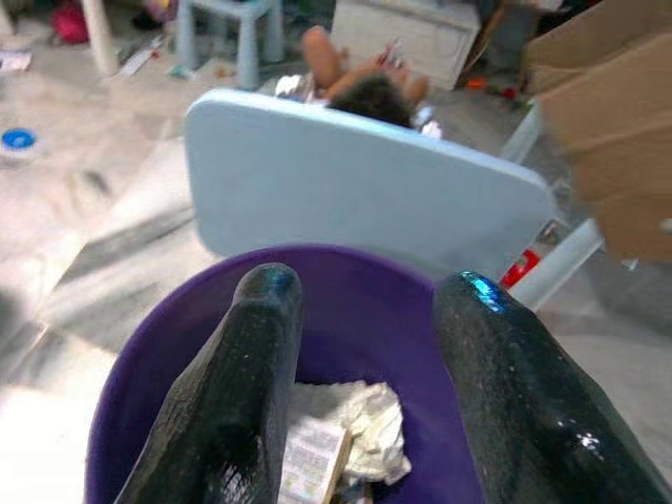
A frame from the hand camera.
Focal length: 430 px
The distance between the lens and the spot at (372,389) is 43.3 centimeters.
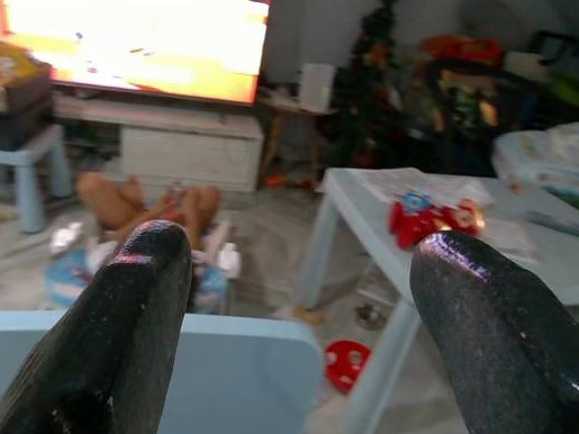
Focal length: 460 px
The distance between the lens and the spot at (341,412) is 110.4 centimeters.
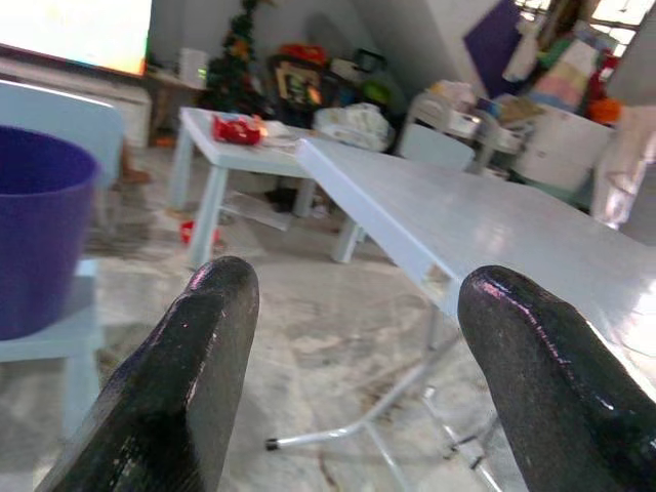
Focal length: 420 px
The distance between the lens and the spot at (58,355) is 77.6 centimeters.
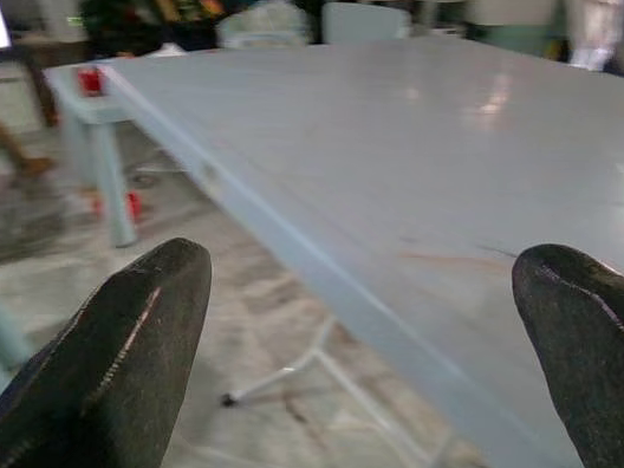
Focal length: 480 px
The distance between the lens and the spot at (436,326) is 26.7 centimeters.
